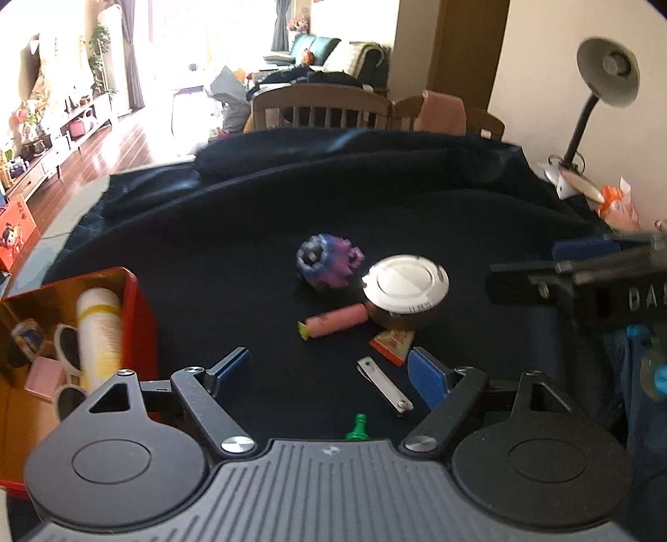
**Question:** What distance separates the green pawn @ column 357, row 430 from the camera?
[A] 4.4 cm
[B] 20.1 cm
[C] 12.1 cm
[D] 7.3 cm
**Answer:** [B] 20.1 cm

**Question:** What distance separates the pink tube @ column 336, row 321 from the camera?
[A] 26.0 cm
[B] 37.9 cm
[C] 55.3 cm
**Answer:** [A] 26.0 cm

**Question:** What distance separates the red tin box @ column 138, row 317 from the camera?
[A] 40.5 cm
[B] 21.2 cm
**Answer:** [B] 21.2 cm

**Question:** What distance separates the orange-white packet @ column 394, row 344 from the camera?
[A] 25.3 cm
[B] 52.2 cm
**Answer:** [A] 25.3 cm

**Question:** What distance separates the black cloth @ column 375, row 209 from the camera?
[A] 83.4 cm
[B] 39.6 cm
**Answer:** [B] 39.6 cm

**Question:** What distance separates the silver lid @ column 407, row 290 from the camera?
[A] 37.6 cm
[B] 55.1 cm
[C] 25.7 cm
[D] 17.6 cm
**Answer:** [C] 25.7 cm

